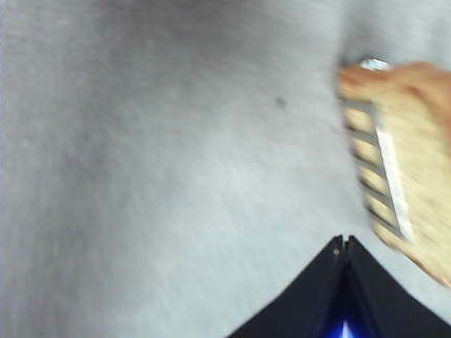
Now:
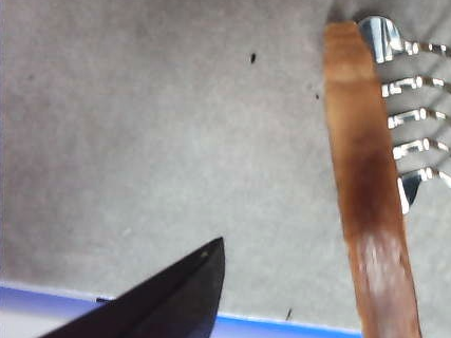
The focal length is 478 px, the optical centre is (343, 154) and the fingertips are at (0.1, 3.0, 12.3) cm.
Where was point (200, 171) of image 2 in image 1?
[241, 211]
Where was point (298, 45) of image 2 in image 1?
[315, 89]
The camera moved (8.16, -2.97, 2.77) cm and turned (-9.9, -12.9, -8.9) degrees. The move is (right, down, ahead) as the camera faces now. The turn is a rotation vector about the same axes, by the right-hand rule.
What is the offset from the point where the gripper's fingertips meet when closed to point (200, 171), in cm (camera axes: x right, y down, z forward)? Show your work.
In image 1: (241, 211)
Lens distortion: small
With the camera's turn undone = (241, 211) rotated by (9.9, 12.9, 8.9) degrees = (349, 120)
Disparity in x = 349 - 200 = 149 px
Pixels from centre = 349 - 343 = 6 px
Depth = (focal length × move right - pixels from centre × move ahead) / disparity = (478 × 8.16 - 6 × 2.77) / 149 = (3900.48 - 16.62) / 149 = 3883.86 / 149 = 26.1 cm
Right of the camera = (x - centre x) × depth / focal length = (200 - 343) × 26.1 / 478 = -7.8 cm
Down from the camera = (y - centre y) × depth / focal length = (171 - 154) × 26.1 / 478 = 0.9 cm
Offset = (right, down, depth) - fingertips = (-7.8, 0.9, 26.1) - (0.1, 3.0, 12.3) = (-7.9, -2.1, 13.8) cm
Would the fingertips close on that exact spot? no
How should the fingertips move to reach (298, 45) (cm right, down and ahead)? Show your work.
In image 1: (315, 89)
Lens distortion: small
With the camera's turn undone = (315, 89) rotated by (9.9, 12.9, 8.9) degrees = (442, 5)
Disparity in x = 442 - 298 = 144 px
Pixels from centre = 442 - 343 = 99 px
Depth = (focal length × move right - pixels from centre × move ahead) / disparity = (478 × 8.16 - 99 × 2.77) / 144 = (3900.48 - 274.23) / 144 = 3626.25 / 144 = 25.2 cm
Right of the camera = (x - centre x) × depth / focal length = (298 - 343) × 25.2 / 478 = -2.4 cm
Down from the camera = (y - centre y) × depth / focal length = (45 - 154) × 25.2 / 478 = -5.7 cm
Offset = (right, down, depth) - fingertips = (-2.4, -5.7, 25.2) - (0.1, 3.0, 12.3) = (-2.5, -8.7, 12.9) cm
Would the fingertips close on that exact spot? no
